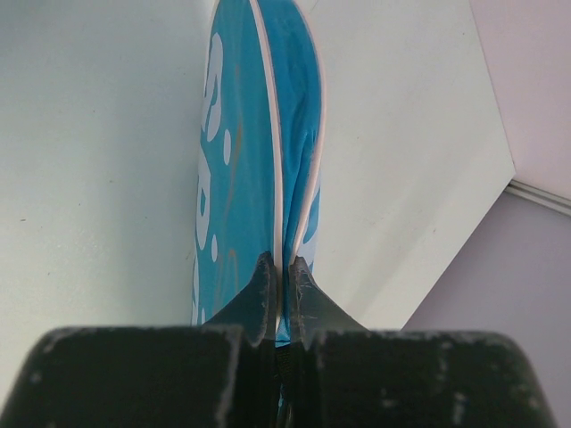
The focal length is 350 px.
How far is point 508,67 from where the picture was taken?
50.7 centimetres

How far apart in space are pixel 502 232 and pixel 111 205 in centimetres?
86.0

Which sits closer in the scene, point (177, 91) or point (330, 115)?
point (177, 91)

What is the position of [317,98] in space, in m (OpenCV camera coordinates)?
(0.012, -0.050, 0.146)

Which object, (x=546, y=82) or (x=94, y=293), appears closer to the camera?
(x=94, y=293)

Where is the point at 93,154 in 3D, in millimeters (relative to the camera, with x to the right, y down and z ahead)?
(-156, -50, 276)

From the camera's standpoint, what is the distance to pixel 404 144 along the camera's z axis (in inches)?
19.53

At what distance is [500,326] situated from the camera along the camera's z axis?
2.533 feet

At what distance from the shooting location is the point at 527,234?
0.802 metres

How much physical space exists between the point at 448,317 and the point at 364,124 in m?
0.618

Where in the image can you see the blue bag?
(241,160)

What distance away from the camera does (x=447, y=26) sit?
440mm

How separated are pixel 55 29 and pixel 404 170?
1.465ft

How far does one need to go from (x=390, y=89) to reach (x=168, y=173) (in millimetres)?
288

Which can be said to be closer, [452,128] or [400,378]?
[400,378]

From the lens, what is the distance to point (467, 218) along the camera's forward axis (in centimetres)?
74.1

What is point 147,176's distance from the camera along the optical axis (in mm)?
309

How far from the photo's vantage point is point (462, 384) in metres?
0.031
